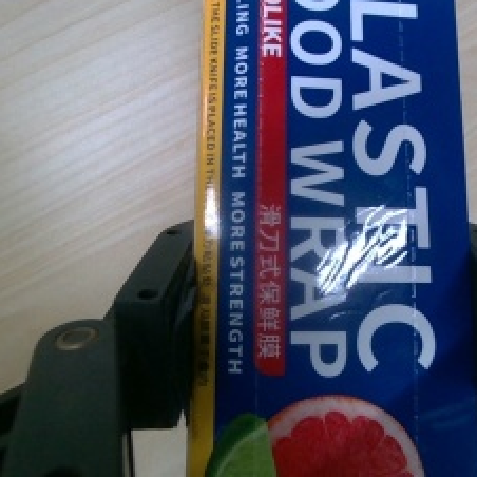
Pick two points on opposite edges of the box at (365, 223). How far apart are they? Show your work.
Physical size ≈ 5.4 cm
Edges: (197, 223), (467, 223)
Size in pixels = 467 − 197 = 270 px
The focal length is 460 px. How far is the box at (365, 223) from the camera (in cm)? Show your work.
Depth = focal length × physical size / size in pixels = 460 × 5.4 / 270 = 9.2 cm
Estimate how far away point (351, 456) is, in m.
0.082
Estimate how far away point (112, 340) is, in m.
0.067
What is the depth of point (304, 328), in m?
0.086
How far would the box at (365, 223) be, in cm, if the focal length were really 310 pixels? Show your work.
Depth = focal length × physical size / size in pixels = 310 × 5.4 / 270 = 6.2 cm
